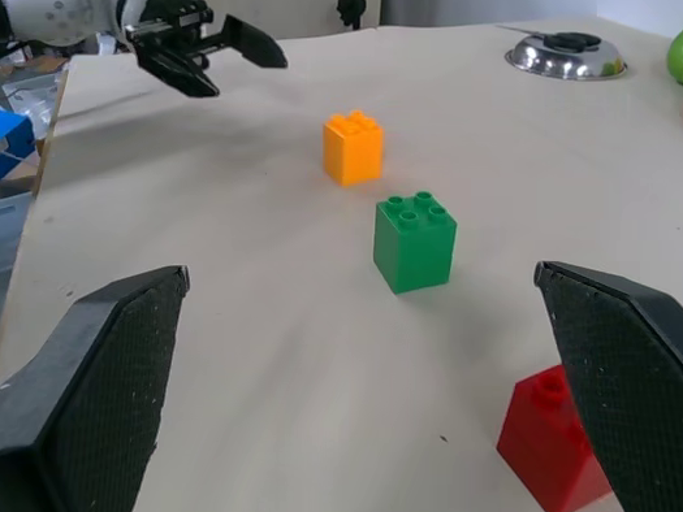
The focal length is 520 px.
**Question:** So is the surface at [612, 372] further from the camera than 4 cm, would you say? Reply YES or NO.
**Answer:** YES.

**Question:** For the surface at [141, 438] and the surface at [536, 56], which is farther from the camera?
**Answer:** The surface at [536, 56].

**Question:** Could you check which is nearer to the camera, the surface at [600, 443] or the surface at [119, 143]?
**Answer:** The surface at [600, 443].

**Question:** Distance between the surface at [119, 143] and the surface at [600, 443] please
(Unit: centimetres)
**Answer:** 44.1 cm.

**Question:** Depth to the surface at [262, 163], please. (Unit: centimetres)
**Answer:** 40.7 cm.

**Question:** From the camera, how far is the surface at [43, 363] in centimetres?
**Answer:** 6.5 cm.

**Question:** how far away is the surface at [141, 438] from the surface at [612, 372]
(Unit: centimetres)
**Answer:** 7.2 cm.

